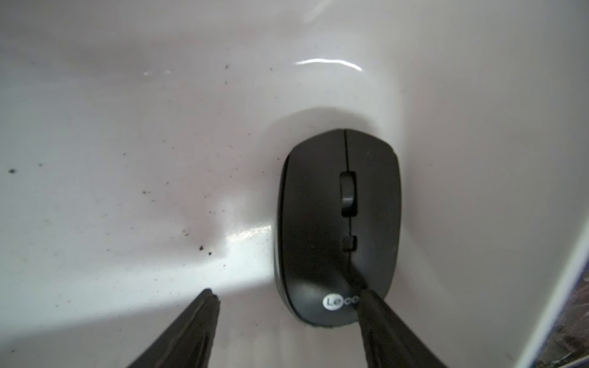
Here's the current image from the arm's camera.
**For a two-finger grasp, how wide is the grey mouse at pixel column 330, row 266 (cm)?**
5.3cm

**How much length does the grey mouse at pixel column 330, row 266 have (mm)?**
80mm

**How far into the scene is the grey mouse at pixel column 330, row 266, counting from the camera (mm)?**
86mm

